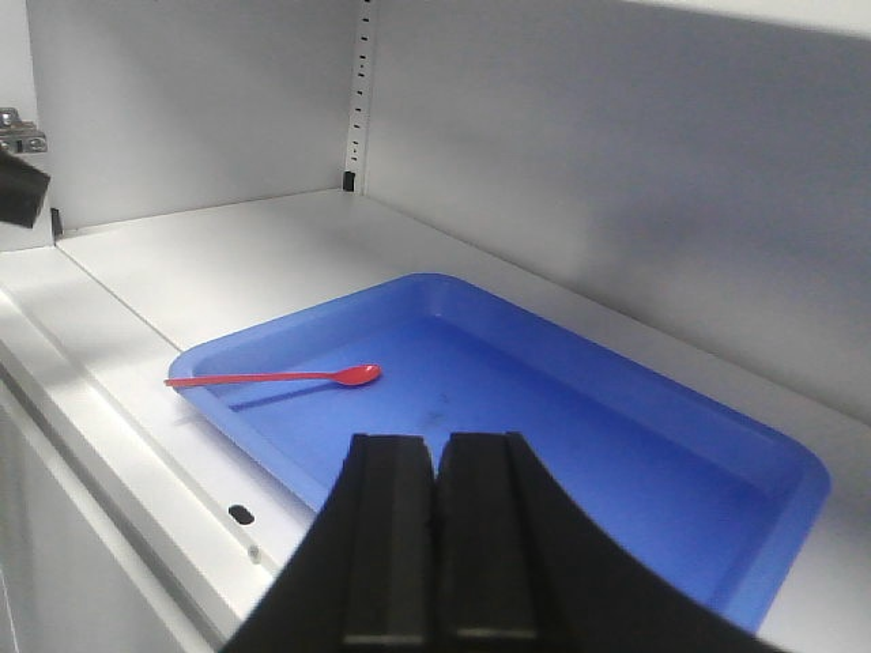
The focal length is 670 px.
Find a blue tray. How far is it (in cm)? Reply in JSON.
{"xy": [709, 495], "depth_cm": 40.2}
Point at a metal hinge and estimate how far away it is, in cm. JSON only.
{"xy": [19, 135], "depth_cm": 51.8}
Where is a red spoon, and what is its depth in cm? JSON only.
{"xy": [358, 374], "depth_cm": 45.2}
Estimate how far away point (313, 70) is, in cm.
74.1
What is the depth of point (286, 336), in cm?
45.3
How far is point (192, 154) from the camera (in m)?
0.68
